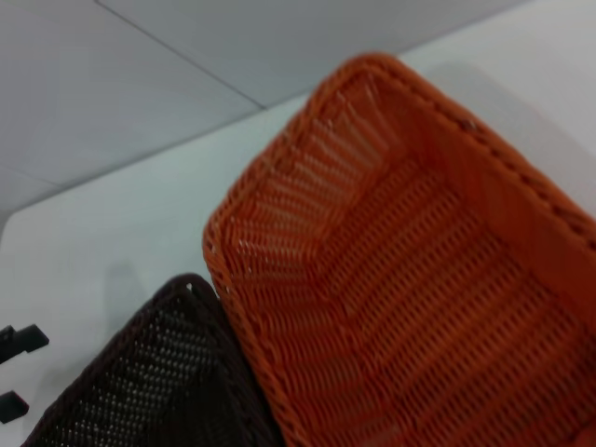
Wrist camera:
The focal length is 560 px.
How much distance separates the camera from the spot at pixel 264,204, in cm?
Roughly 41.7cm
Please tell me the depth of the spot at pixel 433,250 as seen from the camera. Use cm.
Roughly 39.4cm
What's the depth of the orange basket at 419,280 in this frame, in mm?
Roughly 393mm
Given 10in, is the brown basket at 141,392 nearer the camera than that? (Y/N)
N
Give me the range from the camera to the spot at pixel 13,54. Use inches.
Roughly 16.6in
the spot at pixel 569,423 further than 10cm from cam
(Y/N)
Y
